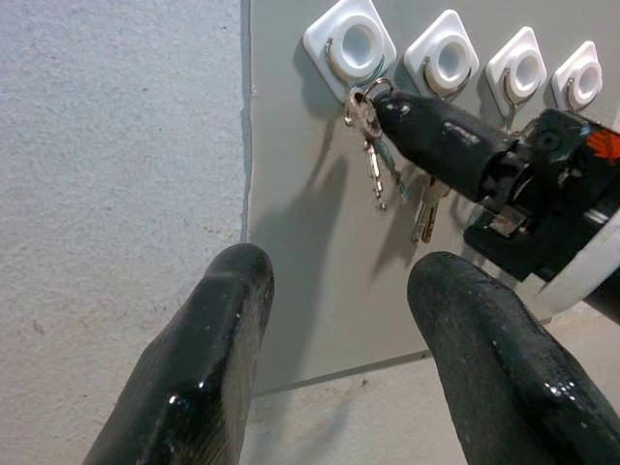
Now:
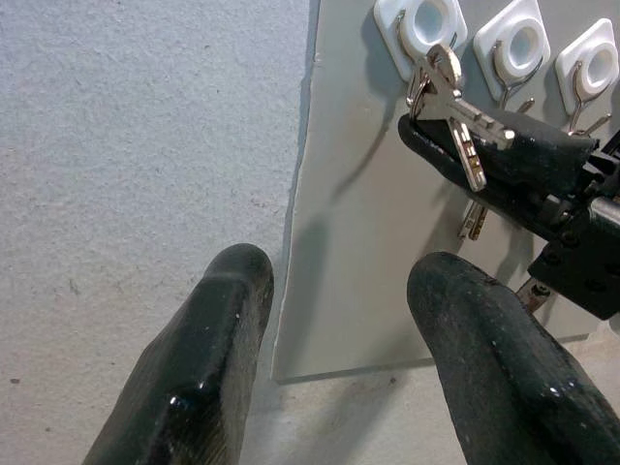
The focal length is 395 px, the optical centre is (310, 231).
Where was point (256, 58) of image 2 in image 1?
[194, 95]
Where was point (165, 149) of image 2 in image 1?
[114, 189]
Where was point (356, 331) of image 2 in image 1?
[323, 339]
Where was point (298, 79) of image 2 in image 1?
[238, 111]
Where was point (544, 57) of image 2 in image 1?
[473, 68]
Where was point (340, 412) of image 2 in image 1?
[317, 417]
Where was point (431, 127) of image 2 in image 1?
moved
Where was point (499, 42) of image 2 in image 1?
[427, 58]
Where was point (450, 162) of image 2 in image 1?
moved
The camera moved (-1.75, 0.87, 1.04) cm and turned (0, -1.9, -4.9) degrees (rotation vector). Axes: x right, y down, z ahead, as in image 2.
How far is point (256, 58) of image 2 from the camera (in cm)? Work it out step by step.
Same point in image 1: (194, 95)
Lens distortion: small
With the camera's turn undone = (194, 95) rotated by (0, 1.9, 4.9) degrees = (220, 87)
Disparity in x = 220 - 256 = -36 px
Pixels from centre = 220 - 310 = -90 px
Depth = (focal length × move right - pixels from centre × move ahead) / disparity = (395 × (-1.75) - (-90) × 1.04) / (-36) = (-691.25 - (-93.6)) / (-36) = -597.65 / (-36) = 16.6 cm
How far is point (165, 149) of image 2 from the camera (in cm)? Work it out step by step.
Same point in image 1: (114, 189)
Lens distortion: small
With the camera's turn undone = (114, 189) rotated by (0, 1.9, 4.9) degrees = (134, 174)
Disparity in x = 134 - 165 = -31 px
Pixels from centre = 134 - 310 = -176 px
Depth = (focal length × move right - pixels from centre × move ahead) / disparity = (395 × (-1.75) - (-176) × 1.04) / (-31) = (-691.25 - (-183.04)) / (-31) = -508.21 / (-31) = 16.4 cm
